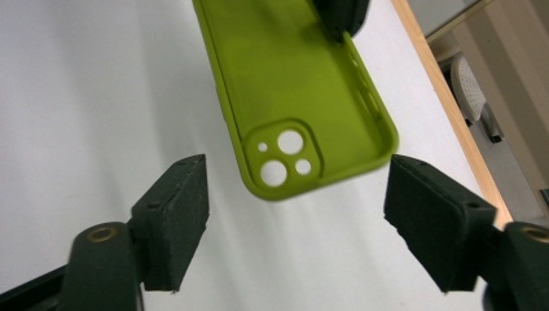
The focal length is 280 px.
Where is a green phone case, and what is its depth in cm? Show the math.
Location: (298, 93)
Edges: (221, 104), (362, 62)
Size in the image = sqrt((362 - 221)^2 + (104 - 62)^2) = 147 px
True size: about 7.7 cm
Depth = focal length * true size / size in the image = 280 * 7.7 / 147 = 14.7 cm
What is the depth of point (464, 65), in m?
1.727
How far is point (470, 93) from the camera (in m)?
1.640
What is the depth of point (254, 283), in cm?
19.3
